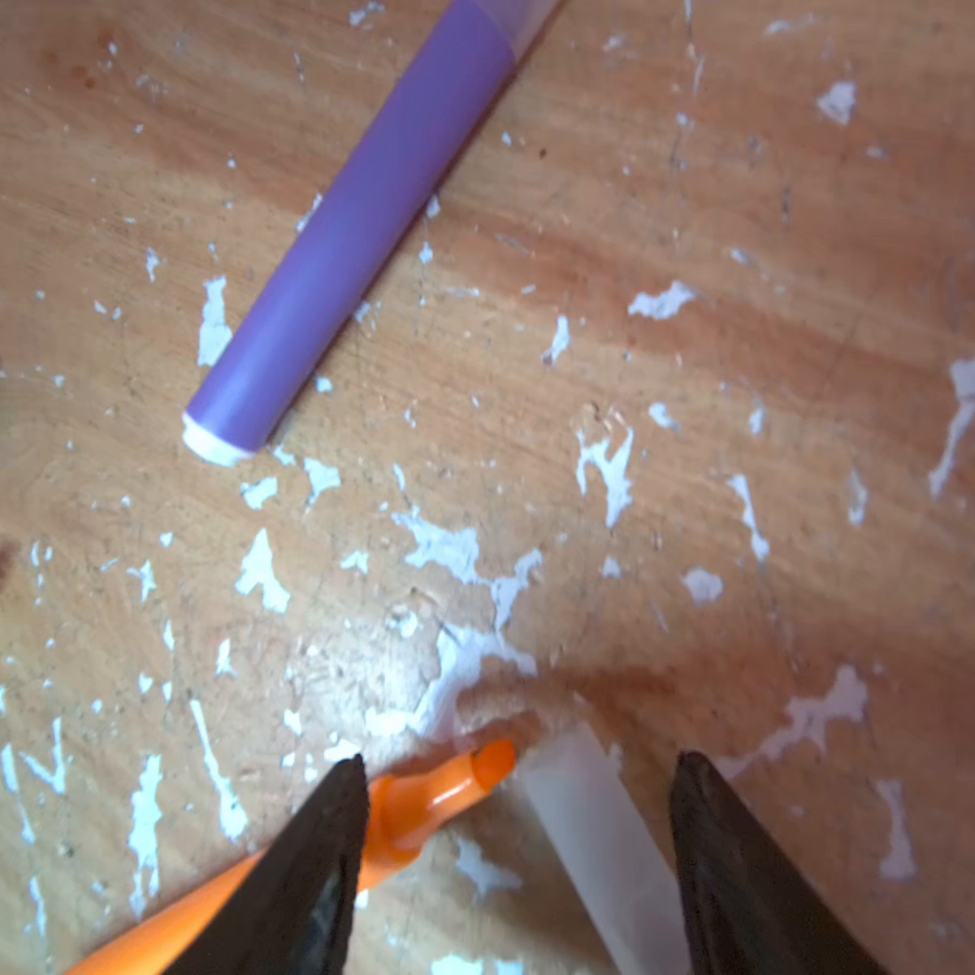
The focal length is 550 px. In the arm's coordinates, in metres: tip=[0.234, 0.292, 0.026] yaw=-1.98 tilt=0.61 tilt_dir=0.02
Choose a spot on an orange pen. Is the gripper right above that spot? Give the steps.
Orange pen: at (425, 803)
Spot straight below the gripper: (530, 758)
Error right in the picture ≈ -0.016 m
Error up in the picture ≈ -0.005 m
Picture right, in the arm's axes = (cos(yaw), sin(yaw)) = (cos(-1.98), sin(-1.98)) = (-0.398, -0.917)
Picture up, in the arm's axes = (-sin(yaw), cos(yaw)) = (0.917, -0.398)
Move = error right × picture right + error up × picture up = -0.016 × (-0.398, -0.917) + (-0.005) × (0.917, -0.398) = (0.002, 0.017) m
Goal = tip + move = (0.234, 0.292) + (0.002, 0.017) = (0.236, 0.309) m
Distance to move = √(0.002² + 0.017²) = 0.017 m
Lined up (within 0.02 m)? 0.017 < 0.02, so yes
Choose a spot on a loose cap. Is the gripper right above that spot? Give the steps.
Loose cap: at (590, 831)
Spot straight below the gripper: (530, 758)
Error right in the picture ≈ 0.011 m
Error up in the picture ≈ -0.011 m
Picture right, in the arm's axes = (cos(yaw), sin(yaw)) = (cos(-1.98), sin(-1.98)) = (-0.398, -0.917)
Picture up, in the arm's axes = (-sin(yaw), cos(yaw)) = (0.917, -0.398)
Move = error right × picture right + error up × picture up = 0.011 × (-0.398, -0.917) + (-0.011) × (0.917, -0.398) = (-0.014, -0.006) m
Goal = tip + move = (0.234, 0.292) + (-0.014, -0.006) = (0.220, 0.286) m
Distance to move = √((-0.014)² + (-0.006)²) = 0.015 m
Lined up (within 0.02 m)? 0.015 < 0.02, so yes
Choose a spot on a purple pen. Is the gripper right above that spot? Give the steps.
Purple pen: at (350, 227)
Spot straight below the gripper: (530, 758)
Error right in the picture ≈ -0.032 m
Error up in the picture ≈ 0.096 m
Picture right, in the arm's axes = (cos(yaw), sin(yaw)) = (cos(-1.98), sin(-1.98)) = (-0.398, -0.917)
Picture up, in the arm's axes = (-sin(yaw), cos(yaw)) = (0.917, -0.398)
Move = error right × picture right + error up × picture up = -0.032 × (-0.398, -0.917) + 0.096 × (0.917, -0.398) = (0.101, -0.009) m
Goal = tip + move = (0.234, 0.292) + (0.101, -0.009) = (0.335, 0.283) m
Distance to move = √(0.101² + (-0.009)²) = 0.101 m
Lined up (within 0.02 m)? 0.101 ≥ 0.02, so no
